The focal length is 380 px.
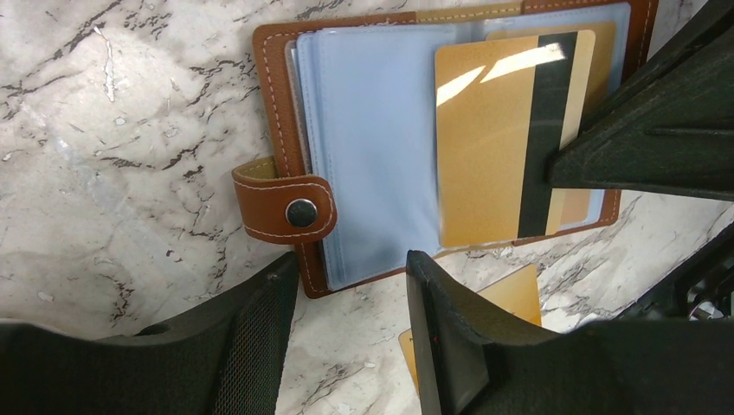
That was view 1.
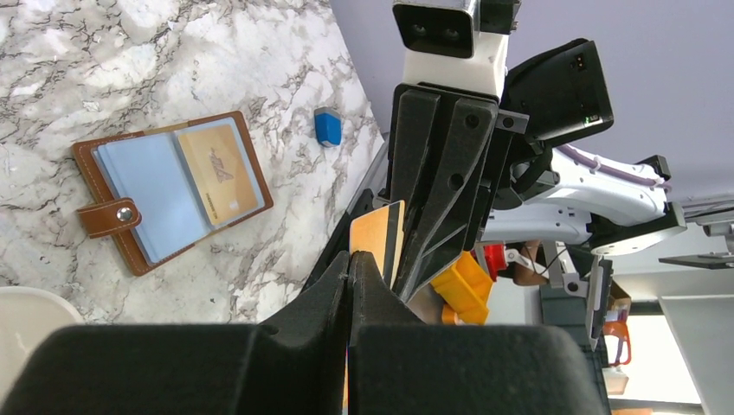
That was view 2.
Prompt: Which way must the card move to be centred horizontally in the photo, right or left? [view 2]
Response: right

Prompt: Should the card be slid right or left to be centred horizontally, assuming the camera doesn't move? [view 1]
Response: left

